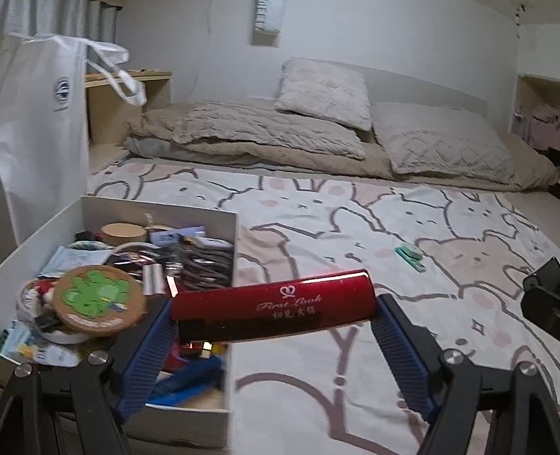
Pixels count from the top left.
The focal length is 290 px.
- the spot at (x=160, y=269)-to-spot at (x=457, y=263) depth gap: 21.6 cm
- measured depth of the spot at (x=367, y=72): 119.7 cm
- distant one of the spot at (x=236, y=118), the spot at (x=195, y=210): the spot at (x=236, y=118)
- the spot at (x=428, y=230) depth: 65.4 cm
- the spot at (x=60, y=51) depth from viewpoint: 27.6 cm
- Distance (the spot at (x=60, y=51), the spot at (x=236, y=118)): 68.5 cm
